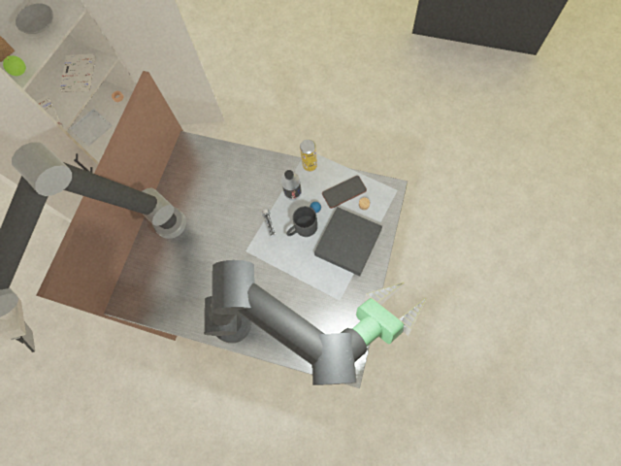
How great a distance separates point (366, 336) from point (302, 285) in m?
0.50

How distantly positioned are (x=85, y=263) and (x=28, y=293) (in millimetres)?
1202

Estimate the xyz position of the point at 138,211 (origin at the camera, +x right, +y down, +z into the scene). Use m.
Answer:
(-0.499, -0.063, 1.316)

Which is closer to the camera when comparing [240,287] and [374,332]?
[240,287]

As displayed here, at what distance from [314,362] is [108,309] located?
85.1cm

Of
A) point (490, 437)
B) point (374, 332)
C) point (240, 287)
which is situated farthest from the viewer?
point (490, 437)

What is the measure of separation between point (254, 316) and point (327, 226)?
23.35 inches

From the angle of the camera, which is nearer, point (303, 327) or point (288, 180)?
point (303, 327)

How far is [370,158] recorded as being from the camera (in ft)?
7.78

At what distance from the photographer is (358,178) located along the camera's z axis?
61.36 inches

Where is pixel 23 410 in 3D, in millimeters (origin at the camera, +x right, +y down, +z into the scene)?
(-1293, 799, 2046)

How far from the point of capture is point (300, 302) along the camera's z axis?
56.51 inches

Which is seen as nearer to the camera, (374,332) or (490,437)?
(374,332)

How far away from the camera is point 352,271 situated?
4.705 feet

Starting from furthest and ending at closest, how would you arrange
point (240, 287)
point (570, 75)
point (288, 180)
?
point (570, 75) → point (288, 180) → point (240, 287)

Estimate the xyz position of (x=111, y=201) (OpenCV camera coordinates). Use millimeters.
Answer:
(-523, -83, 1190)

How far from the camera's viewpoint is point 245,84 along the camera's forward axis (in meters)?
2.57

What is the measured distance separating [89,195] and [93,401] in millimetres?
1329

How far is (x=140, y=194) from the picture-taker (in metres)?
1.29

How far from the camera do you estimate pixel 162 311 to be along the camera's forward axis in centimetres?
145.1

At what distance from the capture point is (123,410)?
2.02m

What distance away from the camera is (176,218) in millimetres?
1511

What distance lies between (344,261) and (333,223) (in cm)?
13.2
